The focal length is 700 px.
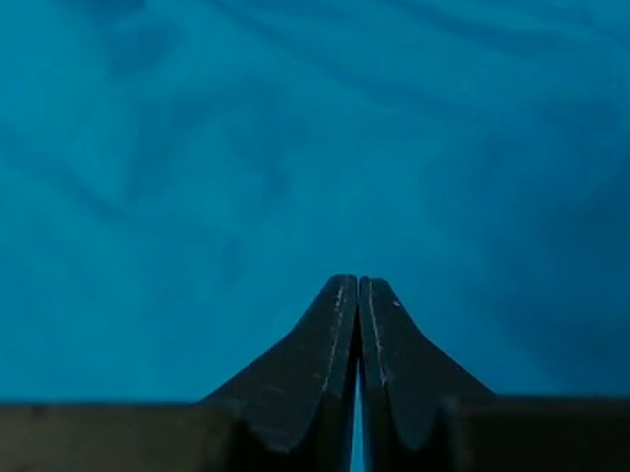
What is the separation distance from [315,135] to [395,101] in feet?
0.092

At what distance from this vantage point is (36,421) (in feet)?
0.114

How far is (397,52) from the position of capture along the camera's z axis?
0.715ft

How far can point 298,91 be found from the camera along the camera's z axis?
0.739 ft

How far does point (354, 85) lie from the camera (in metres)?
0.222

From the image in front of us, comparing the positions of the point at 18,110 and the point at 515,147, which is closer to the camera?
the point at 515,147

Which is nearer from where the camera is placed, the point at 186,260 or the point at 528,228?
the point at 528,228

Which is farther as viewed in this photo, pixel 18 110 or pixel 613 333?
pixel 18 110

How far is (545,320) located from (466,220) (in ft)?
0.134

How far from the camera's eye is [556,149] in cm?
21.4

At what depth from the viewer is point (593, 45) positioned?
20.7cm

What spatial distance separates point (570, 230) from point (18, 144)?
0.613ft

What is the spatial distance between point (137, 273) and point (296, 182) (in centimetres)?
6.4

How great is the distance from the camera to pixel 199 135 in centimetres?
23.3

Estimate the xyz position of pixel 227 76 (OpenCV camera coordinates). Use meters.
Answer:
(-0.029, -0.052, 0.228)

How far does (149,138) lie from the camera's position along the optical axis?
235mm

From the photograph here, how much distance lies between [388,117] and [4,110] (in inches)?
5.20

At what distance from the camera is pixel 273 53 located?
0.738ft

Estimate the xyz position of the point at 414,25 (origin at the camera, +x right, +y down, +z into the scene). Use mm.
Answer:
(32, -67, 216)

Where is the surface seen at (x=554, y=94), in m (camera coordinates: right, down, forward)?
(0.075, -0.044, 0.211)

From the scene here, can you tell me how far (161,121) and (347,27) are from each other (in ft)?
0.227
